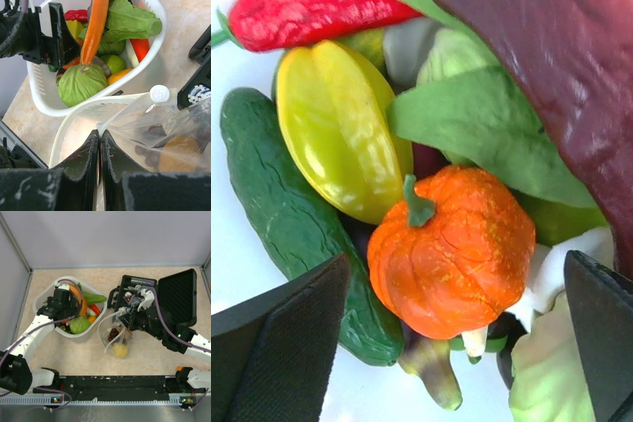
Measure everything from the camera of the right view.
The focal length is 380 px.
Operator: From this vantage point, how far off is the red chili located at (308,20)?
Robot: Its depth is about 18cm.
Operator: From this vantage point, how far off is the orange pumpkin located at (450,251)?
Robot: Its depth is about 15cm.
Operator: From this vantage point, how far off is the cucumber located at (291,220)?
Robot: Its depth is about 19cm.
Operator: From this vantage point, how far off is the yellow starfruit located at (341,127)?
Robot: Its depth is about 18cm.
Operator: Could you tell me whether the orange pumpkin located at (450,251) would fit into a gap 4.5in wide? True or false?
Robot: true
